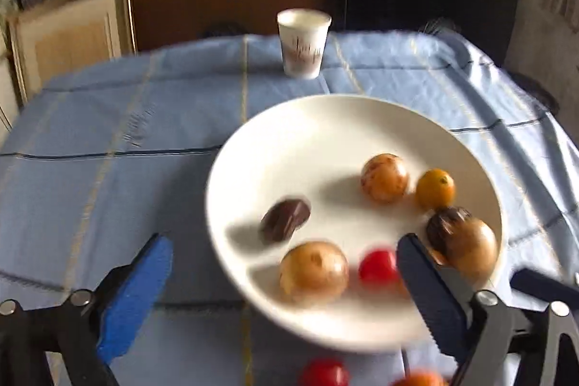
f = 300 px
(1) Across the image, toward the pale blue cloth at (105, 163), which way does the paper cup need to go? Left or right?
Solution: left
(2) Estimate the width of the paper cup: is it below 4.8 inches? (yes/no)
Solution: yes
(3) The paper cup won't move. To reach it, does the pale blue cloth at (105, 163) go up or down in the image?
Solution: up
